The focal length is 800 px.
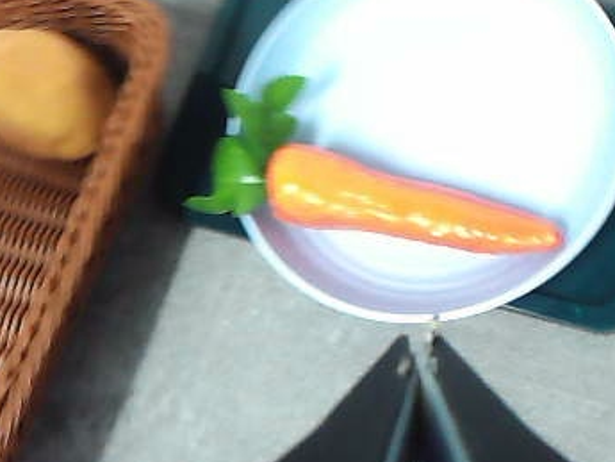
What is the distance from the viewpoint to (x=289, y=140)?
1.313 ft

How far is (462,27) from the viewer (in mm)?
399

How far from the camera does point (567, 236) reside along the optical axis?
0.34 metres

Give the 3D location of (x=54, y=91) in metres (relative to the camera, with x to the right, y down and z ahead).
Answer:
(-0.120, -0.067, 0.405)

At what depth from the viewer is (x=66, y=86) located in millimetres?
407

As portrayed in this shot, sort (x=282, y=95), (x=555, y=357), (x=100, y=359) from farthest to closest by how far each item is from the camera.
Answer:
(x=100, y=359) → (x=282, y=95) → (x=555, y=357)

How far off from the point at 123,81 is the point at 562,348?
26.1 centimetres

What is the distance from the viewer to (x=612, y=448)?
33.5 centimetres

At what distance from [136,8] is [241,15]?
69 millimetres

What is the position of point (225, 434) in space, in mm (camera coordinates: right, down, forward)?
(-39, 98, 402)

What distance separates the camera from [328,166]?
1.201 feet

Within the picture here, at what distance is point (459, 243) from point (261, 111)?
0.12 meters

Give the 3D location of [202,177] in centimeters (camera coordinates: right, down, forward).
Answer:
(-5.5, -2.9, 43.7)

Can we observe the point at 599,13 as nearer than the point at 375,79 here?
Yes

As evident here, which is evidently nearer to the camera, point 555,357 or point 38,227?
point 555,357

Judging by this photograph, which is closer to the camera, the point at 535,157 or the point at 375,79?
the point at 535,157

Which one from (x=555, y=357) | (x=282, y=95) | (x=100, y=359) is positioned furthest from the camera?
(x=100, y=359)

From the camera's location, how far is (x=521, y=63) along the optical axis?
1.255 ft

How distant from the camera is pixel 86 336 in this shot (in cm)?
44.3

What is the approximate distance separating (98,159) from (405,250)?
14.9cm

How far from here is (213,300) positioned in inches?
16.63

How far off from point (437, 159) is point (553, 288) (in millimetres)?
85

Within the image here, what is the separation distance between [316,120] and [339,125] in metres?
0.01
